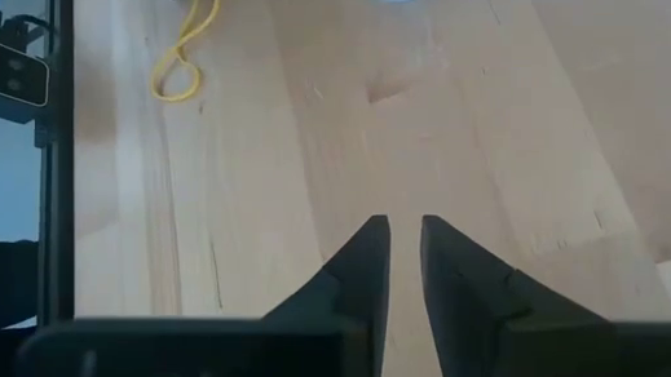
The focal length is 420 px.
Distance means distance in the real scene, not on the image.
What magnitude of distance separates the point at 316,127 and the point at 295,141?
15 mm

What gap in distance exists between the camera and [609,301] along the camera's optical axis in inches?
6.33

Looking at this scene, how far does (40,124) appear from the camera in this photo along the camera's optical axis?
335 mm

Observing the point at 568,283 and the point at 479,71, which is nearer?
the point at 568,283

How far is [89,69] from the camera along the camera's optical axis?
34.3 cm

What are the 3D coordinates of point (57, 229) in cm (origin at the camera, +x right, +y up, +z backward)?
(-19.5, -2.8, -30.9)

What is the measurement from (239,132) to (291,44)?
6.3 centimetres

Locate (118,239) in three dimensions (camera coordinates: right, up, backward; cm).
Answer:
(-14.1, -3.3, -28.5)

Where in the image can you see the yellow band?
[181,48]

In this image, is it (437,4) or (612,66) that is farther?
(437,4)

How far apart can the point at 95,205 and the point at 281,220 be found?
0.502 ft

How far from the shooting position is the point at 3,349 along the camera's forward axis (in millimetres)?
321

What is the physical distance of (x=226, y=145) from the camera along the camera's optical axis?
10.38 inches

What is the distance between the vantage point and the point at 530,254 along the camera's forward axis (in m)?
0.177

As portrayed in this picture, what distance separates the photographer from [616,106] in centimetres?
17.4

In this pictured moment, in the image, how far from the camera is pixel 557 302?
2.51 inches

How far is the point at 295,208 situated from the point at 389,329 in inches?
3.18

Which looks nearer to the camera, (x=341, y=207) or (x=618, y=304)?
(x=618, y=304)
